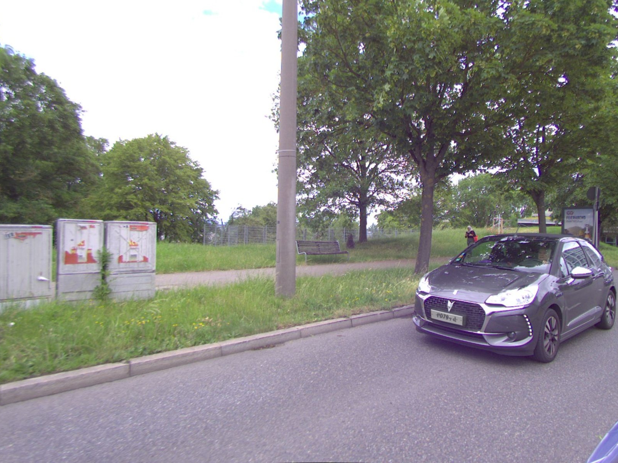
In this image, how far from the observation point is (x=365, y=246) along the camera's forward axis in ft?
62.6

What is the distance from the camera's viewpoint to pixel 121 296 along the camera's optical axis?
6.58 meters

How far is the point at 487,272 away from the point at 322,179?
51.3 ft

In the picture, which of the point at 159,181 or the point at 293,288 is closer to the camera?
the point at 293,288

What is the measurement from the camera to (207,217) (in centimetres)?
4816

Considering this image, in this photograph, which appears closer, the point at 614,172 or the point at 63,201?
the point at 614,172

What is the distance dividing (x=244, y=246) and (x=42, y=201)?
1496 cm

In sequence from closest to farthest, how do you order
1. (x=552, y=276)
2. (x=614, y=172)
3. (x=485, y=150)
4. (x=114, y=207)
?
(x=552, y=276)
(x=485, y=150)
(x=614, y=172)
(x=114, y=207)

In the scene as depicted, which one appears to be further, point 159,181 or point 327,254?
point 159,181

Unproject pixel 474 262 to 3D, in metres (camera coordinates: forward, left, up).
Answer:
(5.38, -2.36, -0.43)

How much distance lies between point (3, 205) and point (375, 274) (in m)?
24.4

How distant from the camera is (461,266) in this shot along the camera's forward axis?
5277mm

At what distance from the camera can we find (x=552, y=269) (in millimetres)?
4667

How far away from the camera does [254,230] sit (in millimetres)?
53665

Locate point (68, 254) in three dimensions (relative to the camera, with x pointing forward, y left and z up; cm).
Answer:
(615, 374, -34)

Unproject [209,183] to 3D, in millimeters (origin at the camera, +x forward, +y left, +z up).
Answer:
(46476, 11922, 5519)

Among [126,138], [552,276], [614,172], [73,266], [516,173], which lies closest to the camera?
[552,276]

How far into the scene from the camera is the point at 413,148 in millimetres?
9961

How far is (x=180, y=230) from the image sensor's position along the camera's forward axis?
42.9 metres

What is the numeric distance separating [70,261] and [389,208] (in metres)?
18.2

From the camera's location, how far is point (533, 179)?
13272 millimetres

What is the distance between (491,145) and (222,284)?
7099mm

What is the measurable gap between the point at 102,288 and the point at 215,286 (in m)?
1.96
